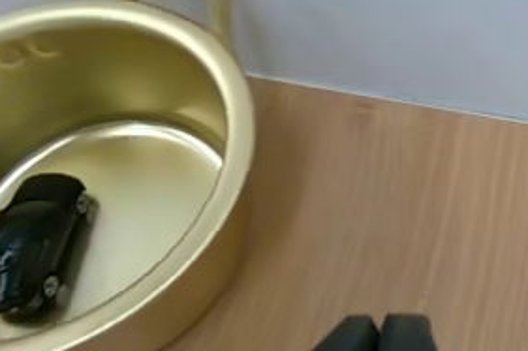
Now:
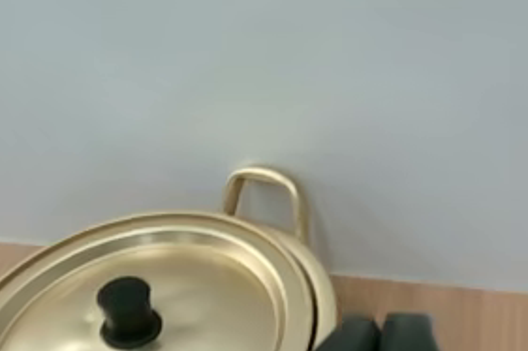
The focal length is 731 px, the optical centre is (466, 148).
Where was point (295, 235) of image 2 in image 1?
[213, 31]
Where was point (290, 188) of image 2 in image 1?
out of view
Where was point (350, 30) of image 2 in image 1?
out of view
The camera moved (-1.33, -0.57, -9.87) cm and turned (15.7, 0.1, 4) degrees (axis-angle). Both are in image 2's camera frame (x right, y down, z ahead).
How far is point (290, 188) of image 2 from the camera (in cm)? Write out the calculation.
Match in image 1: out of view, so can't triangulate
Depth ≈ 40.5 cm
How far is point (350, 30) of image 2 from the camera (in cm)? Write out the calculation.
Match in image 1: out of view, so can't triangulate
Depth ≈ 34.6 cm
